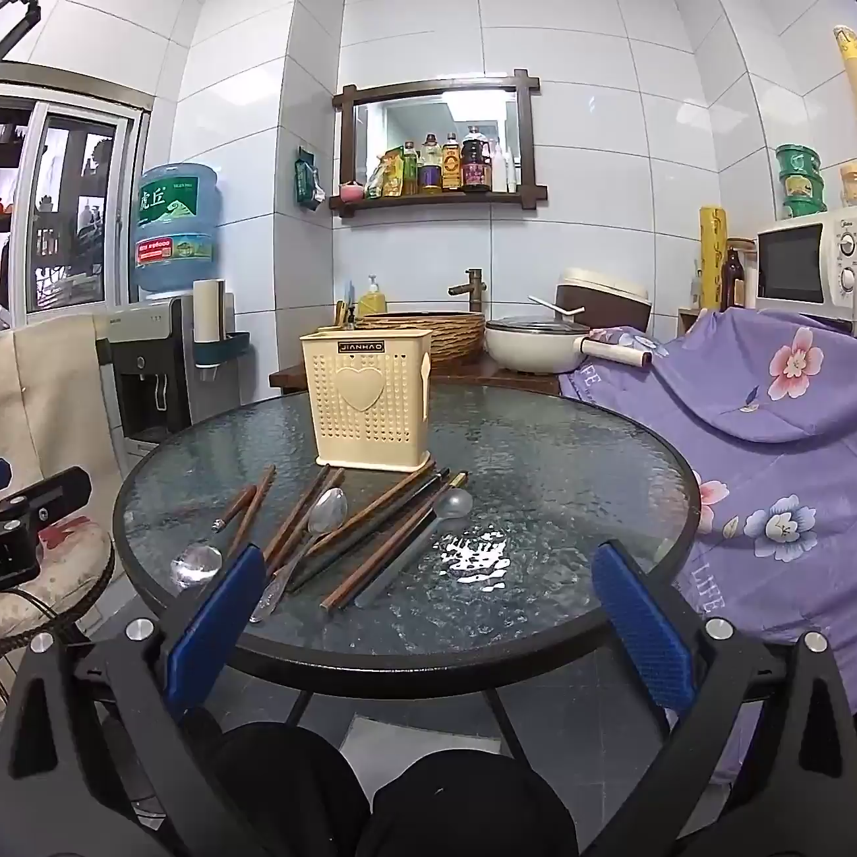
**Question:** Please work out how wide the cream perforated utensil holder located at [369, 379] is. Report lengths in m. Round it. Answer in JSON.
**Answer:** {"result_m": 0.14}

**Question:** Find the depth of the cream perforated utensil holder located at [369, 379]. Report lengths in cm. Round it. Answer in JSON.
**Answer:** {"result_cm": 44}

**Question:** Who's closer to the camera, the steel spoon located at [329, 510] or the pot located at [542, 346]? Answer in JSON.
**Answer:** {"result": "steel spoon"}

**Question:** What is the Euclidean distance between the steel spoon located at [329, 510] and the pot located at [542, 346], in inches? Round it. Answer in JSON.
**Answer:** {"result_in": 30}

